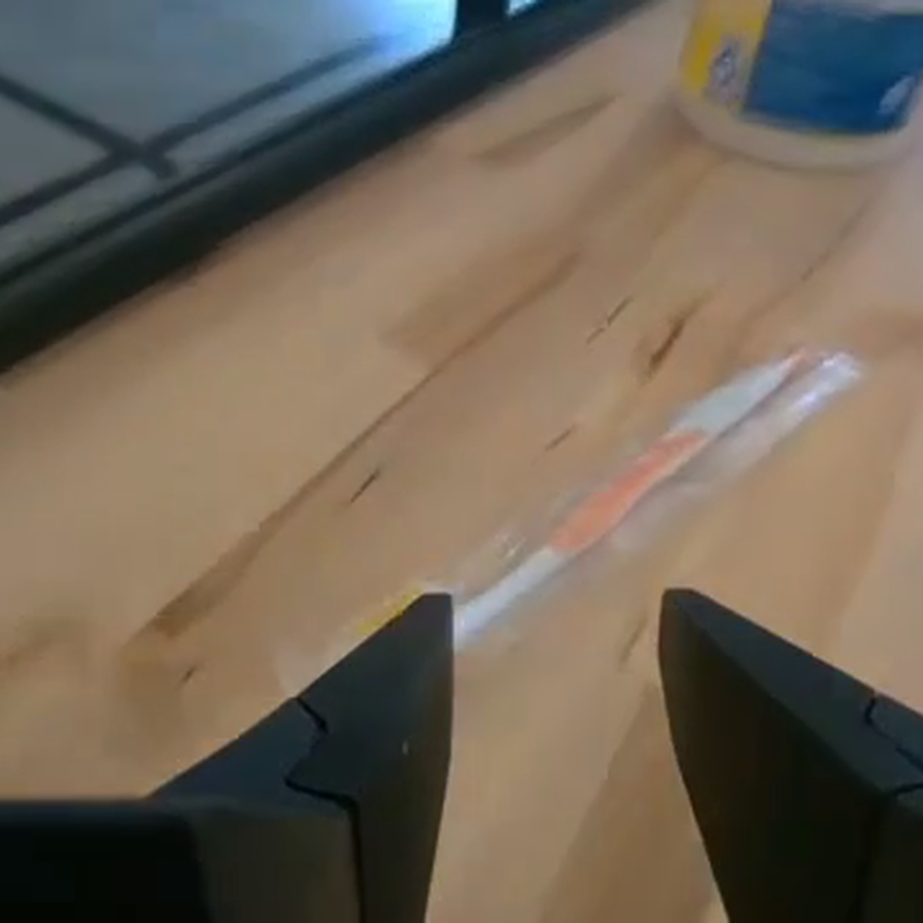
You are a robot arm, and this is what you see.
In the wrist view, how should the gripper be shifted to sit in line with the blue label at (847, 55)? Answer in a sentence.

The lateral and vertical move bringing the gripper in line with the blue label at (847, 55) is 129 millimetres right and 98 millimetres up.

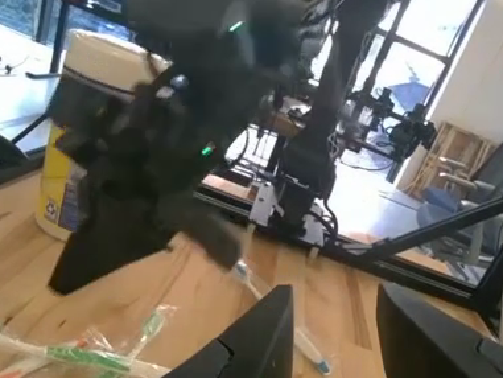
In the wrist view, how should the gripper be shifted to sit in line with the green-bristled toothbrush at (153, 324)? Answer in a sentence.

The lateral and vertical move bringing the gripper in line with the green-bristled toothbrush at (153, 324) is 149 millimetres left and 172 millimetres down.

